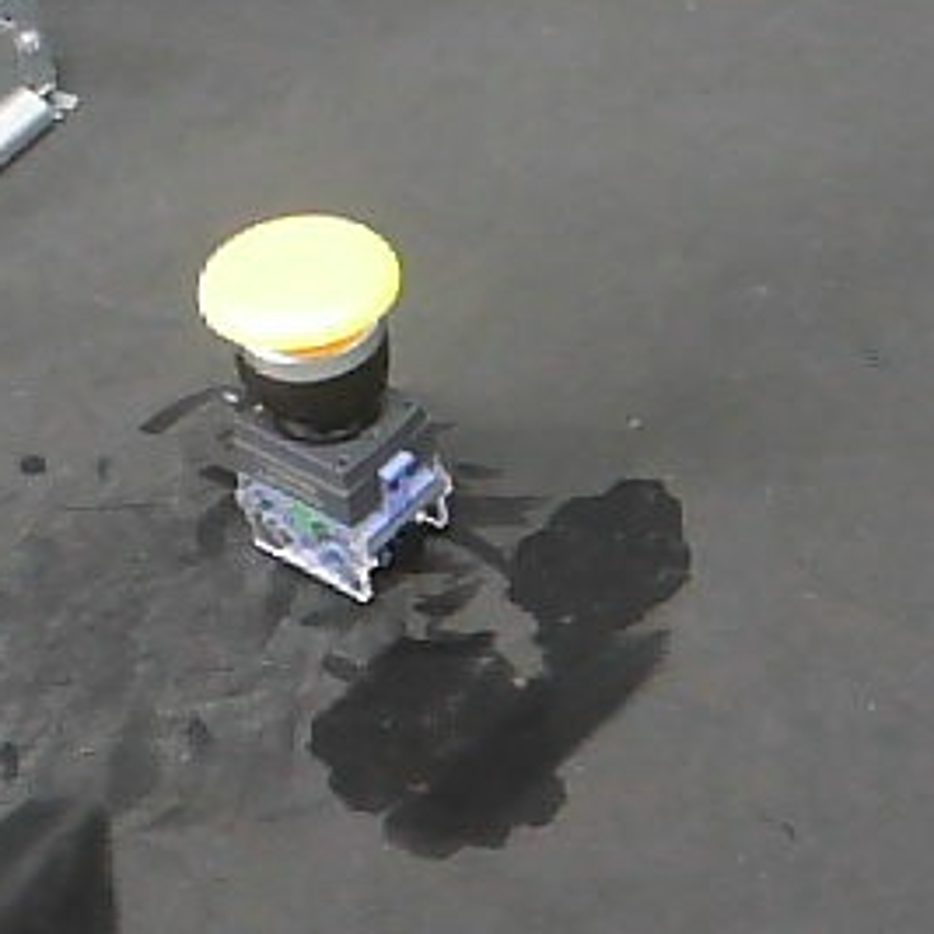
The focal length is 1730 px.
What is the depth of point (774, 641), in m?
0.37
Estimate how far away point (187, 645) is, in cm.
36.8
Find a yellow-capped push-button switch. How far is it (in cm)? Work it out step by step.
Position in the image: (299, 288)
Edge pixels: (201, 286), (400, 286)
Apparent span = 400 − 201 = 199 px
True span ≈ 3.8 cm
Depth = focal length × true span ÷ apparent span = 1730 × 3.8 ÷ 199 = 33.0 cm
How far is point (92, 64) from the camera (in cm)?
53.6
